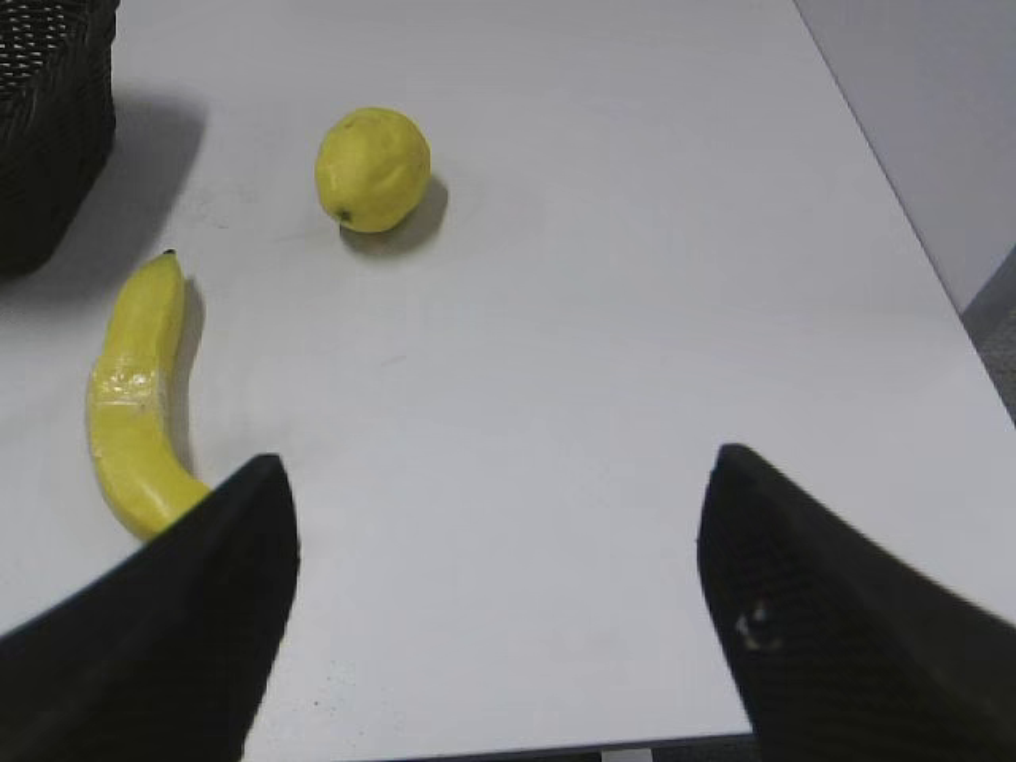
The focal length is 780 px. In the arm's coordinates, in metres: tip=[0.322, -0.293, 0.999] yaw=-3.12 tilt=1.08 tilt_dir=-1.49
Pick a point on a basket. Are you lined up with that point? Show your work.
Basket: pixel (57, 119)
Spot straight below the gripper: (552, 760)
Gap right in the picture ≈ -0.234 m
Gap up in the picture ≈ 0.285 m
Picture right, in the arm's axes = (cos(yaw), sin(yaw)) = (cos(-3.12), sin(-3.12)) = (-1.000, -0.022)
Picture up, in the arm's axes = (-sin(yaw), cos(yaw)) = (0.022, -1.000)
Move = gap right · picture right + gap up · picture up = -0.234 · (-1.000, -0.022) + 0.285 · (0.022, -1.000) = (0.240, -0.280) m
Target = tip + move = (0.322, -0.293) + (0.240, -0.280) = (0.562, -0.573) m
Length of the move = √(0.240² + (-0.280)²) = 0.369 m
Lined up (within 0.02 m)? 0.369 ≥ 0.02, so no
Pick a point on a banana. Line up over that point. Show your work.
Banana: pixel (150, 491)
Spot straight below the gripper: (552, 760)
Gap right in the picture ≈ -0.159 m
Gap up in the picture ≈ 0.098 m
Picture right, in the arm's axes = (cos(yaw), sin(yaw)) = (cos(-3.12), sin(-3.12)) = (-1.000, -0.022)
Picture up, in the arm's axes = (-sin(yaw), cos(yaw)) = (0.022, -1.000)
Move = gap right · picture right + gap up · picture up = -0.159 · (-1.000, -0.022) + 0.098 · (0.022, -1.000) = (0.161, -0.095) m
Target = tip + move = (0.322, -0.293) + (0.161, -0.095) = (0.483, -0.388) m
Length of the move = √(0.161² + (-0.095)²) = 0.187 m
Lined up before moving (within 0.02 m)? 0.187 ≥ 0.02, so no
